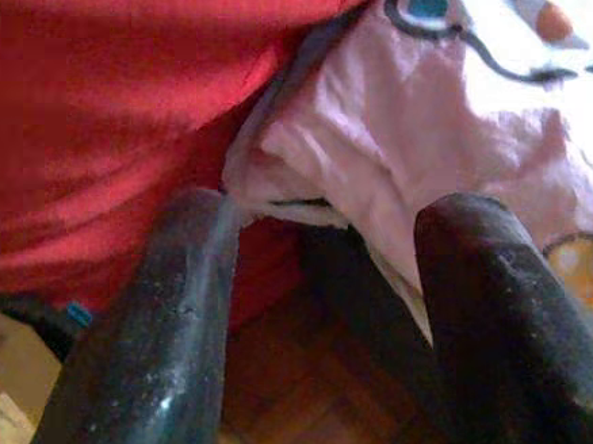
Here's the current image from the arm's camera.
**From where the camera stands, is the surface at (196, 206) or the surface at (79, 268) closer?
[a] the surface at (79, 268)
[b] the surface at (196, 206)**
b

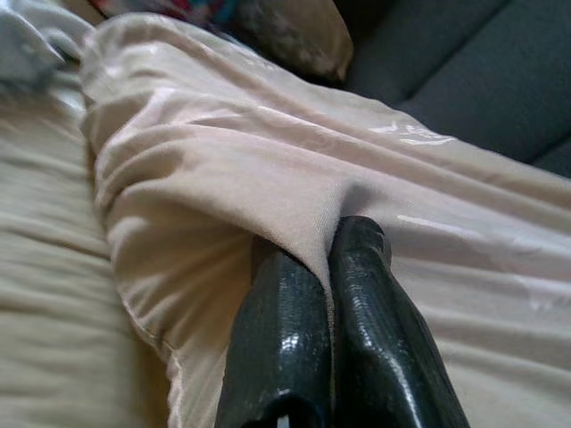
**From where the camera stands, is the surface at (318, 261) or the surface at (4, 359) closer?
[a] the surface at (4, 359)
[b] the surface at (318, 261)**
b

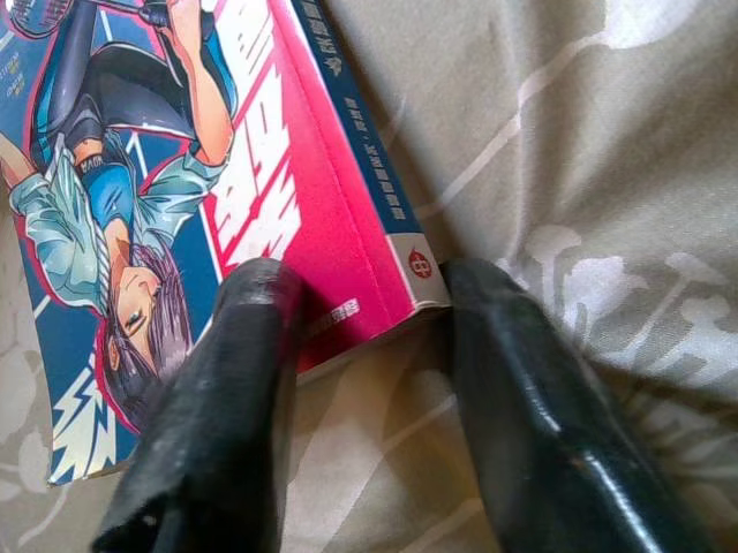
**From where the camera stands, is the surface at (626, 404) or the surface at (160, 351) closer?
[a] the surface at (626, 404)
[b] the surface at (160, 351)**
a

